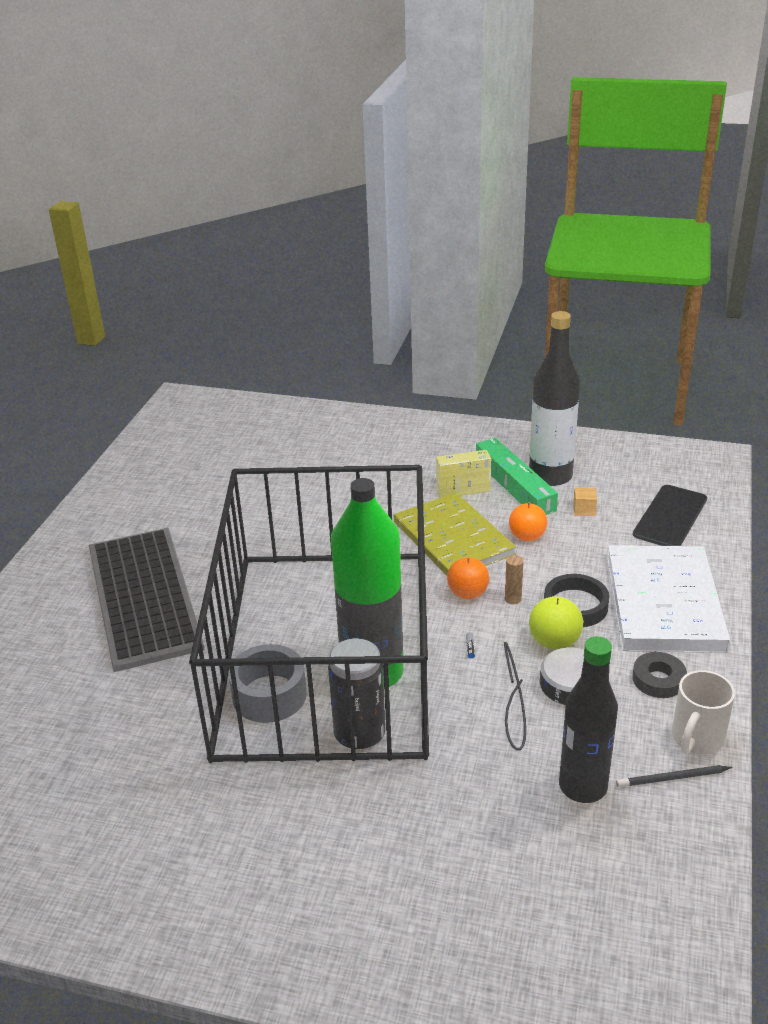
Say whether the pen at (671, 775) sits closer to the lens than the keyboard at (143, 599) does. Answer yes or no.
yes
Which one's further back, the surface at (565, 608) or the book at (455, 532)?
the book at (455, 532)
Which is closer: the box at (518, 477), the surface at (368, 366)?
the box at (518, 477)
